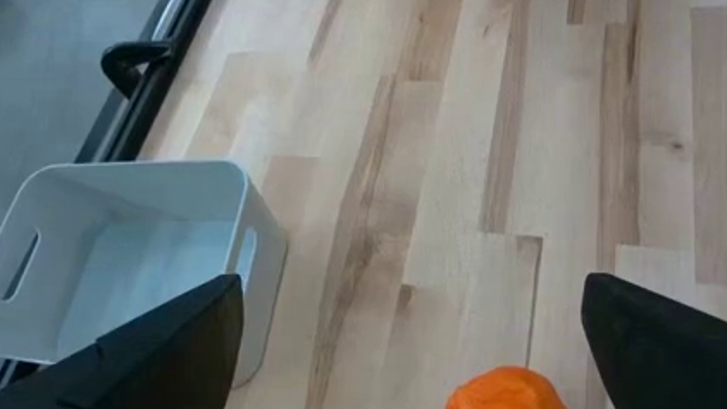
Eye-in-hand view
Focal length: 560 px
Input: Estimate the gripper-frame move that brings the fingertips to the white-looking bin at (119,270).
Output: 0.209 metres left, 0.152 metres down, 0.304 metres forward
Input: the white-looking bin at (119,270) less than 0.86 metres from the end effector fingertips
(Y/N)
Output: Y
